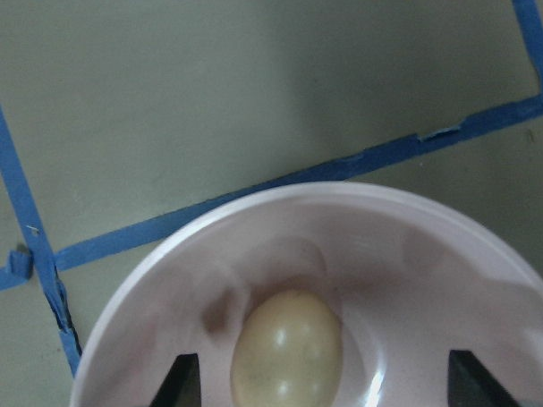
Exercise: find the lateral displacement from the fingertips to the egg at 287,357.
left by 0.013m
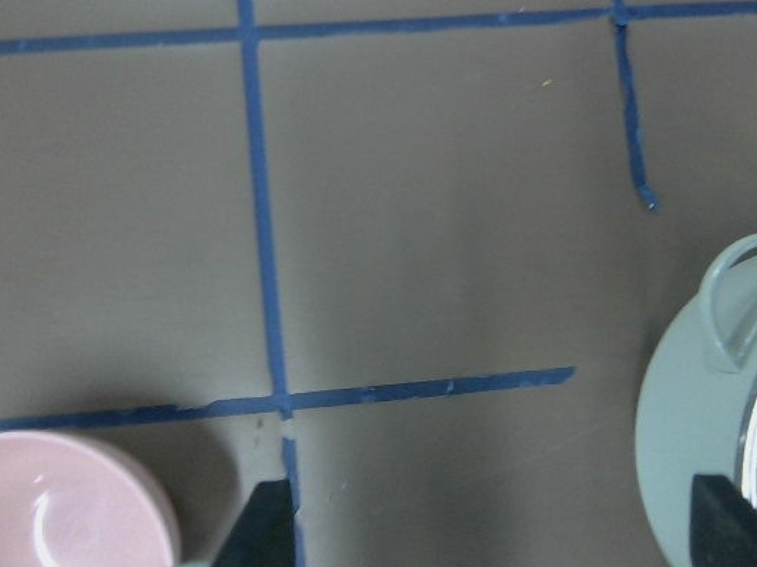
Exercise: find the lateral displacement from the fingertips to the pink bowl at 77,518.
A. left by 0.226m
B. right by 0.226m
A.
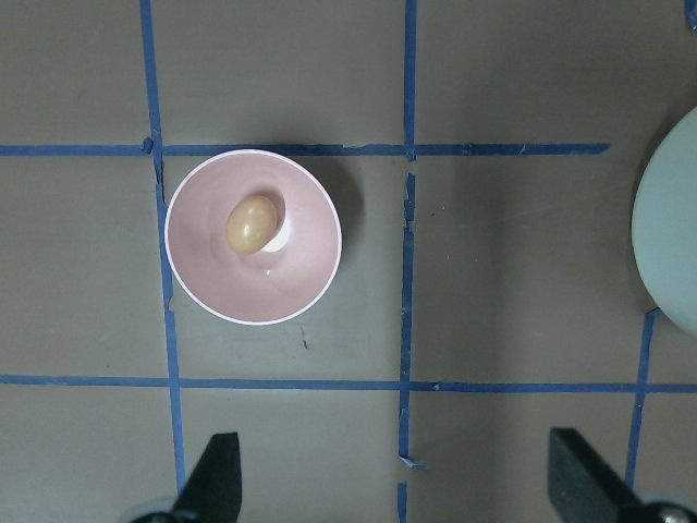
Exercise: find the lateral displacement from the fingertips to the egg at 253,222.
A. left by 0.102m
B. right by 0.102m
A.
